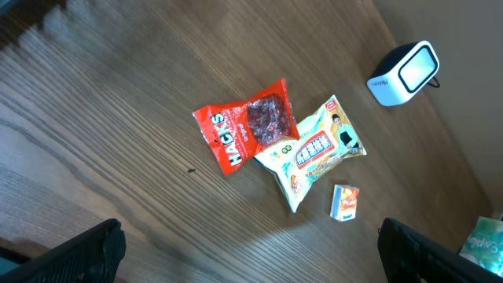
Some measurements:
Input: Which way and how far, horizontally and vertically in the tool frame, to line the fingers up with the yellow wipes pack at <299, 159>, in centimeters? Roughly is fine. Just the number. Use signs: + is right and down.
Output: (9, 16)
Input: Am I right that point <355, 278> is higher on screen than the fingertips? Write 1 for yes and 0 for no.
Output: 0
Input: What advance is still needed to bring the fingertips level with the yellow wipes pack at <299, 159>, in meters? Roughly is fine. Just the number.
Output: 0.34
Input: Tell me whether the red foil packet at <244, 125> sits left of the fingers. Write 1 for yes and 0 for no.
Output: 1
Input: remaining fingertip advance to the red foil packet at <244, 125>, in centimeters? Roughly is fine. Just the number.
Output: 31
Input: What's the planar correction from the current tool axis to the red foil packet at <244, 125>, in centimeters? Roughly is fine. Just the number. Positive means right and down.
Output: (-1, 8)
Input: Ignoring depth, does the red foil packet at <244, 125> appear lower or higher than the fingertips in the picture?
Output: higher
